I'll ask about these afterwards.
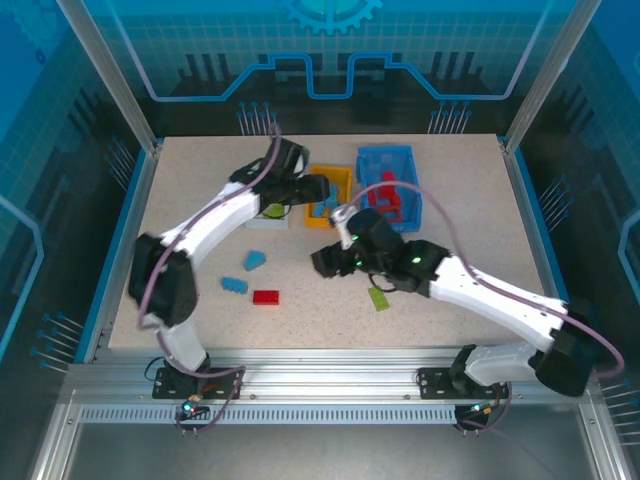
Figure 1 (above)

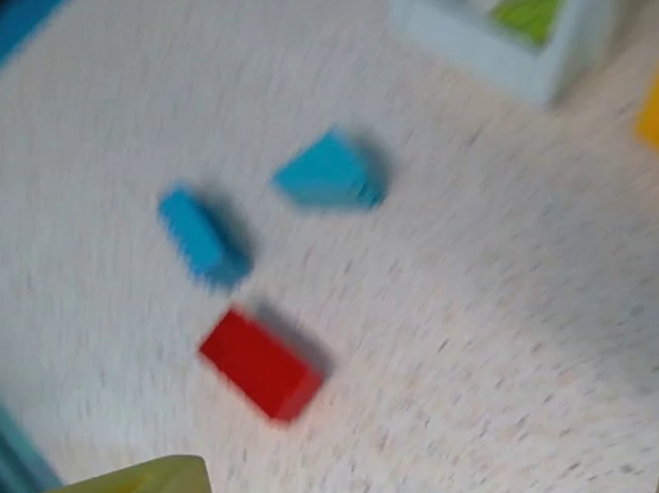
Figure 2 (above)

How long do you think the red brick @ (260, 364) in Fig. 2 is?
6.5 centimetres
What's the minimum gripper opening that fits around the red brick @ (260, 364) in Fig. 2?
3.1 centimetres
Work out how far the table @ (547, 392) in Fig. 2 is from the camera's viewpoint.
29.6 centimetres
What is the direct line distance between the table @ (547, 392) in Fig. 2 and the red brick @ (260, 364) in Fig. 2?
14.4 centimetres
